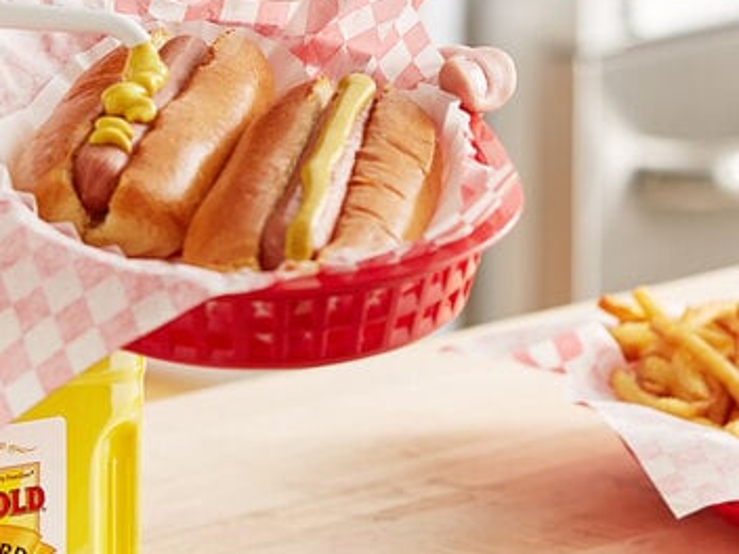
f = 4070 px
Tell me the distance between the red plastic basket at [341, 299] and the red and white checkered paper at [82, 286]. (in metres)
0.1 m
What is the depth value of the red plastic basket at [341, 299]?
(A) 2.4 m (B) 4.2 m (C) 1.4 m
(C)
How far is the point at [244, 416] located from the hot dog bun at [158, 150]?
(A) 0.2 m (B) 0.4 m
(B)
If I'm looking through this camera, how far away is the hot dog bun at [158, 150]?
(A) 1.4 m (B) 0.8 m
(A)
